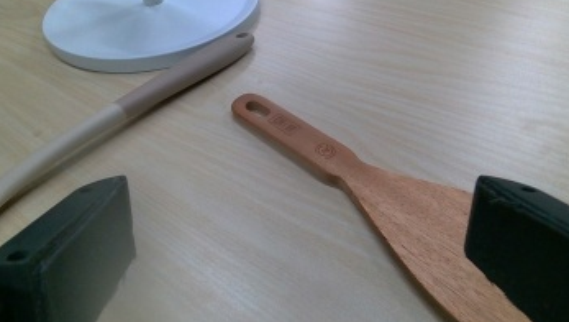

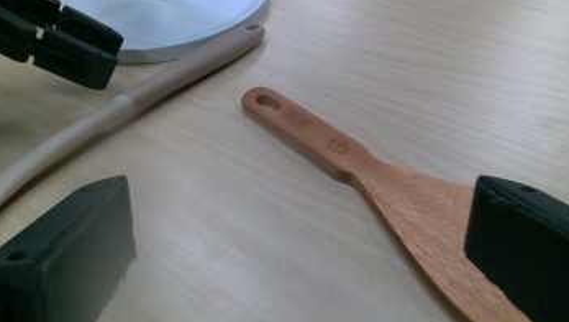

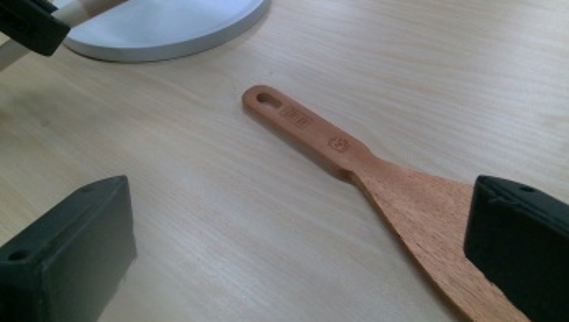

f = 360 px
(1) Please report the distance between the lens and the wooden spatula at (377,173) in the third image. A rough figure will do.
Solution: Estimated at 8 in.
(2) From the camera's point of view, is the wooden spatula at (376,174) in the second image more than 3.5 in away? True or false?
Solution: true
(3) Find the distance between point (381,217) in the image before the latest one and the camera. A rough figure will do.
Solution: That's 7 in.
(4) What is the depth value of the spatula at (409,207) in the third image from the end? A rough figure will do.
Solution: Estimated at 7 in.
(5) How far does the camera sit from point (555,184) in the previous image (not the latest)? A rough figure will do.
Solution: Point (555,184) in the previous image (not the latest) sits about 8 in away.
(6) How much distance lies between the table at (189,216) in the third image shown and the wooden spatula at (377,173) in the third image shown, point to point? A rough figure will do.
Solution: I'd say 4 in.
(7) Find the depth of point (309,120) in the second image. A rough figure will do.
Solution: 9 in.
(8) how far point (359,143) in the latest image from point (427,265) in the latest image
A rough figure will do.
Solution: Approximately 3 in.
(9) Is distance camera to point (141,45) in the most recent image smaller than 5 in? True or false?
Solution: false
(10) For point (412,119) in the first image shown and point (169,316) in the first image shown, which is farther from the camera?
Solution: Looks like point (412,119) in the first image shown.
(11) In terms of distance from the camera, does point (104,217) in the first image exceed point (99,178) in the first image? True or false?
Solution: false
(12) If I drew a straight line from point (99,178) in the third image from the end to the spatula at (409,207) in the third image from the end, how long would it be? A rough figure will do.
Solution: Roughly 7 in.
